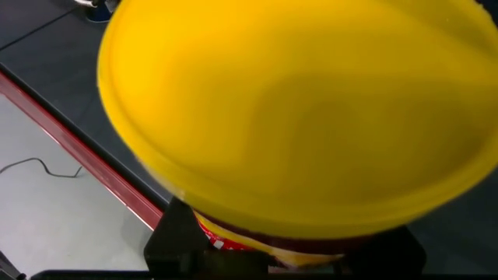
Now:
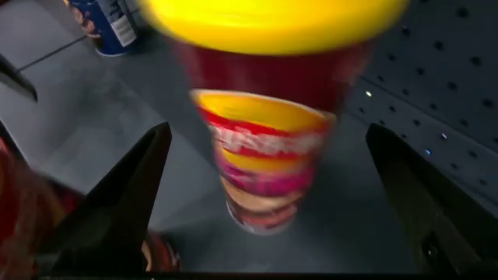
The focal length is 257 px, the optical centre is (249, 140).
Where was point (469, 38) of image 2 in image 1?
out of view
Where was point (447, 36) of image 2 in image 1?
out of view
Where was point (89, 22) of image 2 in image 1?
out of view
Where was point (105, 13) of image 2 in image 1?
out of view
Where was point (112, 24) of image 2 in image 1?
out of view
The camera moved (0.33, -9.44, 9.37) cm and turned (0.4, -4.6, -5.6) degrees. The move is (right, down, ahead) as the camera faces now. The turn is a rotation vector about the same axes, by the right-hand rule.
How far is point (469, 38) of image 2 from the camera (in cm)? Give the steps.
Same point in image 1: out of view, so can't triangulate
Depth by eye ≈ 16.6 cm
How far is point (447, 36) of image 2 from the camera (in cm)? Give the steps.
Same point in image 1: out of view, so can't triangulate
Depth by eye ≈ 17.4 cm
